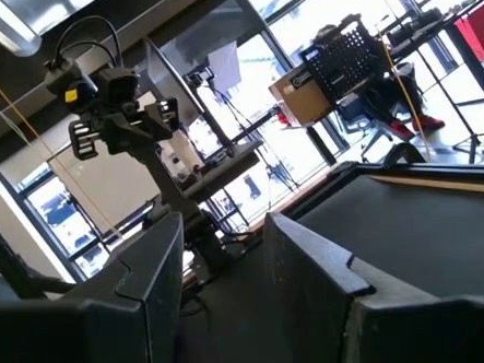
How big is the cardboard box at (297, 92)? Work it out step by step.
Physical size: about 38.5 cm
Edge pixels: (285, 74), (316, 122)
Size in the image = sqrt((316 - 285)^2 + (122 - 74)^2) = 57 px
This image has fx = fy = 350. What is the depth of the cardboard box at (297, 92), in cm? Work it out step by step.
Distance = focal length * physical size / size in the image = 350 * 38.5 / 57 = 236.4 cm
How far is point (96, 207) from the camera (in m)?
3.593
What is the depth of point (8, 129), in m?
3.558
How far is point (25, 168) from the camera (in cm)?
362.3
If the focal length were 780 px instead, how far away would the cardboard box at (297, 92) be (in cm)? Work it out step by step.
Distance = focal length * physical size / size in the image = 780 * 38.5 / 57 = 526.8 cm
